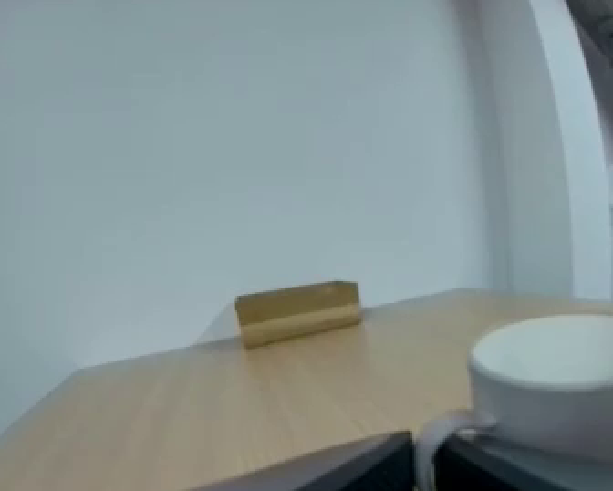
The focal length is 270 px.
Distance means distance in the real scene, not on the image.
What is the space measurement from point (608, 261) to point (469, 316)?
93.9cm

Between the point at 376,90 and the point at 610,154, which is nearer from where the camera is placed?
the point at 376,90

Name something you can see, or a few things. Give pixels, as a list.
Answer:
- mug (568,375)

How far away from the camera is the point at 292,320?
459mm

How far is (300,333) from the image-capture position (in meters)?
0.461

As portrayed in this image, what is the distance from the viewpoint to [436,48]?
30.22 inches

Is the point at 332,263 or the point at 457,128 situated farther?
the point at 457,128

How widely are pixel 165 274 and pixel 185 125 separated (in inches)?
11.52

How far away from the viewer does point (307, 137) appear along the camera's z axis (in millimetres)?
638

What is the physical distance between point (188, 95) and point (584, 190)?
1156mm

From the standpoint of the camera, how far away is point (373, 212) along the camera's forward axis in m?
0.665

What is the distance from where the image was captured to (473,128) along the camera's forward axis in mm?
785

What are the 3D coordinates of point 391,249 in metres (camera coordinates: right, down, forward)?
(0.208, 0.005, 0.669)

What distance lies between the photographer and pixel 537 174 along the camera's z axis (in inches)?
27.27

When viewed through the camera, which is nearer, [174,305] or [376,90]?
[174,305]

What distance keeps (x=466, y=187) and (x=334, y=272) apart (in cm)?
50.5

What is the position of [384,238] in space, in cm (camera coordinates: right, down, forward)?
(18.7, -2.2, 66.7)

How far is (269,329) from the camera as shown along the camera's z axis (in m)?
0.448
